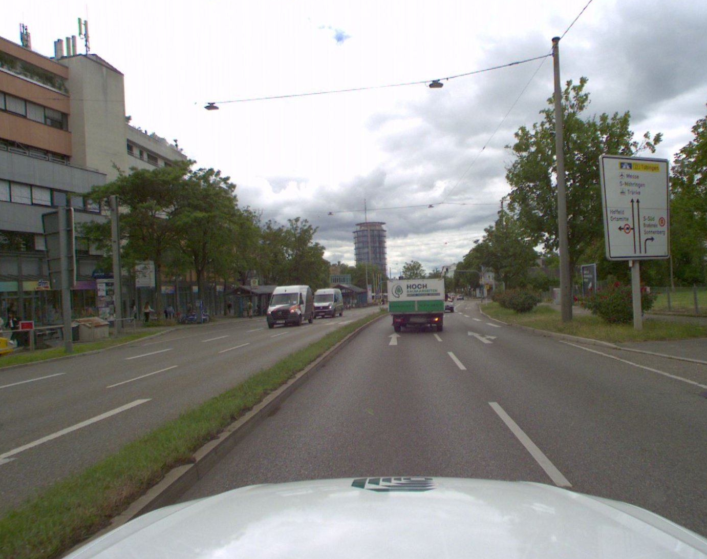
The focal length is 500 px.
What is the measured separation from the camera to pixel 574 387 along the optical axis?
758 centimetres

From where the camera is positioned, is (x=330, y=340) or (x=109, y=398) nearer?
(x=109, y=398)

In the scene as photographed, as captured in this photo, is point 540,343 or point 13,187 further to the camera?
point 13,187

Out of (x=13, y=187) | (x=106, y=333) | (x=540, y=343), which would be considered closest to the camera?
(x=540, y=343)

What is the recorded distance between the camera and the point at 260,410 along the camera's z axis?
6249mm

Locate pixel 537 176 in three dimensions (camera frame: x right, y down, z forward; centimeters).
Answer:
(790, -430, 2069)

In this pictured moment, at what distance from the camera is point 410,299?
18564 millimetres

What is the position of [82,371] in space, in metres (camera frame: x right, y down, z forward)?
(-7.08, 2.41, 13.58)

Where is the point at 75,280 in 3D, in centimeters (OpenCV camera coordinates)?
(-1035, 6, 1941)

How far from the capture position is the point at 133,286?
50.4 meters

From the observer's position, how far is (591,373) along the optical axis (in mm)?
8619

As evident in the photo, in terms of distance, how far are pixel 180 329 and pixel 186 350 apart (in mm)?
15815

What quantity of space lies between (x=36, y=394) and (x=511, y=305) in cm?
2565

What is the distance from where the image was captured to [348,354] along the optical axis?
12.9 metres

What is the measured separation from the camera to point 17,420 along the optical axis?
24.1 ft

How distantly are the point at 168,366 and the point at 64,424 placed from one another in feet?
20.5

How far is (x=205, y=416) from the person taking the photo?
5362 millimetres

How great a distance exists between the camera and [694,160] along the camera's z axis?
17727 millimetres

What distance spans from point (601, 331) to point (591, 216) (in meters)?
6.39

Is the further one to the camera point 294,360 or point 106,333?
point 106,333

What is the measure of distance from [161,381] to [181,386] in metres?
0.95

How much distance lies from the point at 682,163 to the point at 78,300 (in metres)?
44.7

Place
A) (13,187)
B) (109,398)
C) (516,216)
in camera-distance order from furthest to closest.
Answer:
(13,187), (516,216), (109,398)
